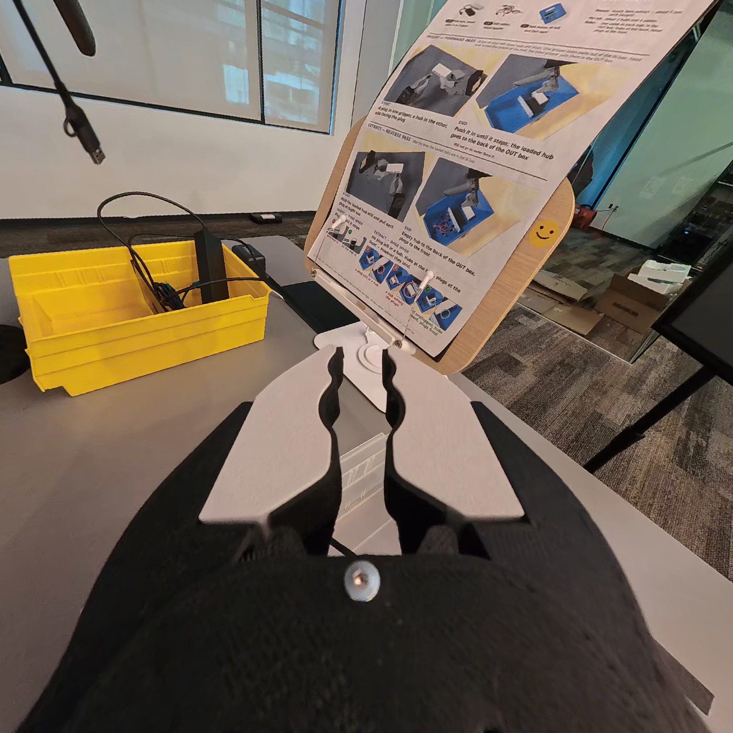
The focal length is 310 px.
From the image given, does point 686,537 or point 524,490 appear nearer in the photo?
point 524,490

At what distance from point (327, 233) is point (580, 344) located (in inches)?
97.97

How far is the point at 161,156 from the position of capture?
230.9 cm

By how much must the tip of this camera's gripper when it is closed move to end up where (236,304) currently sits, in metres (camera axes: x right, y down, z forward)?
(-0.191, -0.085, 0.312)

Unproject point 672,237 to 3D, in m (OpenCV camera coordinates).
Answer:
(4.825, -2.029, 4.844)

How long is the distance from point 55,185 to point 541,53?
2974 millimetres

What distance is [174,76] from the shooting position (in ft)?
7.077

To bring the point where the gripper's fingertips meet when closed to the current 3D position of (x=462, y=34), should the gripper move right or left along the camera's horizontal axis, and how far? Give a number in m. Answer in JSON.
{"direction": "right", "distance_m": 0.115}

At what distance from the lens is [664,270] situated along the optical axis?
8.379 ft

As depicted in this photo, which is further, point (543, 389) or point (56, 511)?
point (543, 389)

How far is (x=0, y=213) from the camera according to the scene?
6.435 feet

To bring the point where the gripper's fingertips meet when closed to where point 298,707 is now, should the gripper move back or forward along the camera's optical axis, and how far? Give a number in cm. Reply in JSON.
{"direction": "back", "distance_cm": 10.7}

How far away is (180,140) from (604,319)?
379.9cm

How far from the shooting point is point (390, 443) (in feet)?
0.264

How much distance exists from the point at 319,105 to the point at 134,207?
1876mm

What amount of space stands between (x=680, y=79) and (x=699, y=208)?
1.849 m

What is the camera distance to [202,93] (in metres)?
2.299

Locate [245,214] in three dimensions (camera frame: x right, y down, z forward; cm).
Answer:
(-116.4, -146.0, 295.2)

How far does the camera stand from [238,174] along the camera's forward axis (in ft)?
8.881

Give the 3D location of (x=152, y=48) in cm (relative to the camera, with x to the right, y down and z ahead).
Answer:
(-140.4, -208.8, 201.8)

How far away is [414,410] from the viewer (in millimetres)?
92

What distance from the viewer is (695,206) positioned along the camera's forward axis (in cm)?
475.0

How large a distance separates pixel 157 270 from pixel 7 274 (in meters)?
0.273

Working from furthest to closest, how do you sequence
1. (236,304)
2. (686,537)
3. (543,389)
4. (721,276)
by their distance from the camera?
1. (543,389)
2. (686,537)
3. (721,276)
4. (236,304)

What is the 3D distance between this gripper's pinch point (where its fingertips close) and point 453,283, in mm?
242

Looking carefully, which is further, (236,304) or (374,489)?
(236,304)

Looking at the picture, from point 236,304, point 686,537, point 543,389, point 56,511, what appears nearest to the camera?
point 56,511
